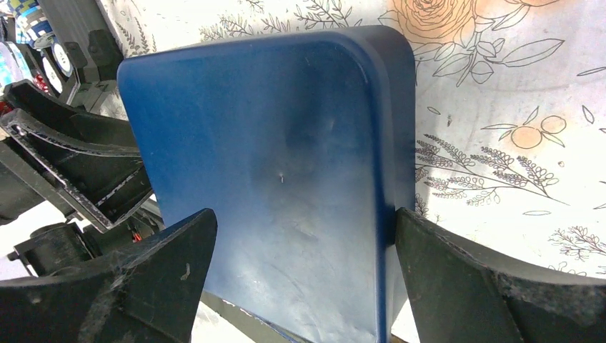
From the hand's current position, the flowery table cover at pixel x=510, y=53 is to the right.
